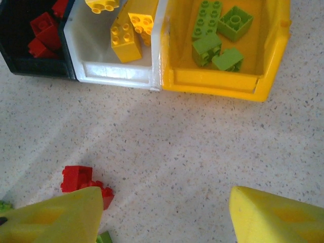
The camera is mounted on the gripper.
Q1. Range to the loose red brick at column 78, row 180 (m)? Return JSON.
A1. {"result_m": 0.233}

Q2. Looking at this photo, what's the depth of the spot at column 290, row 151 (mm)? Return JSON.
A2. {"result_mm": 222}

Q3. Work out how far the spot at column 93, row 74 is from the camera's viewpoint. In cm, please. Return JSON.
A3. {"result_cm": 26.0}

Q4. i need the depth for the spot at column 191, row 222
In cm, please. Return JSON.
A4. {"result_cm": 22.3}

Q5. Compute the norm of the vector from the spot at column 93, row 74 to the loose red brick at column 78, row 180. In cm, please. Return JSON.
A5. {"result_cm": 13.5}

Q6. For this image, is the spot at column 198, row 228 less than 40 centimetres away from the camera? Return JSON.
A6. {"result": true}

